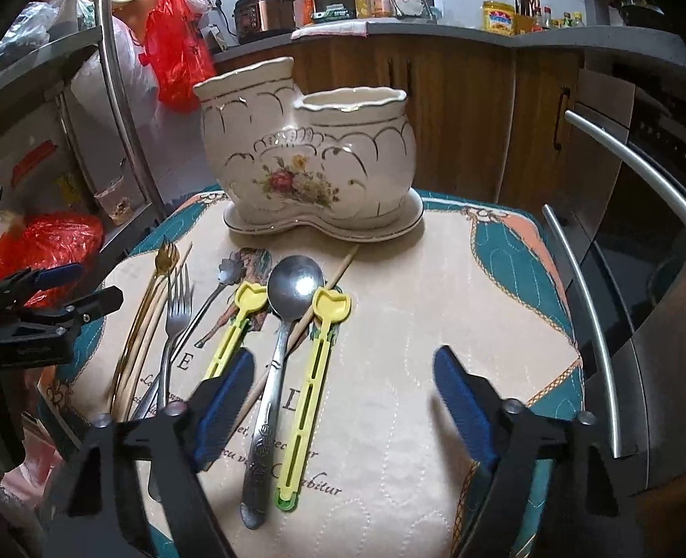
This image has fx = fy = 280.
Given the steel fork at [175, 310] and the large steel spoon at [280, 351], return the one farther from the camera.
the steel fork
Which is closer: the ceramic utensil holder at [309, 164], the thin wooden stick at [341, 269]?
the ceramic utensil holder
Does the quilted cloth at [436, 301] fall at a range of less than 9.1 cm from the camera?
no
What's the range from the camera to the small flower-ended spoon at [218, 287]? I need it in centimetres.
21.2 cm
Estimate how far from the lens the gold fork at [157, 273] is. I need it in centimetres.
23.1 cm
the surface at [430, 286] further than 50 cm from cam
no
